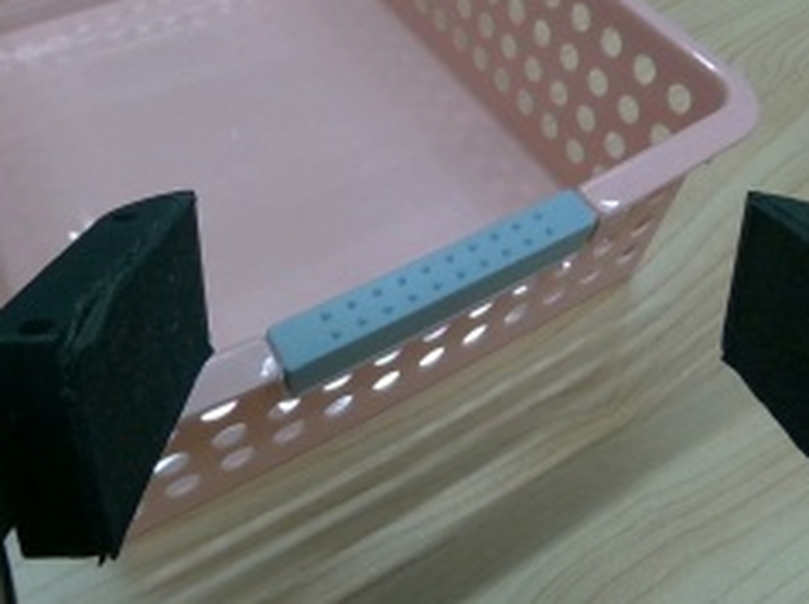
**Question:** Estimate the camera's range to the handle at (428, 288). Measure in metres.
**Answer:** 0.156 m from the camera.

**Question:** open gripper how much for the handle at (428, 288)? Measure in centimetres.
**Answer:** 1.4 cm, roughly.

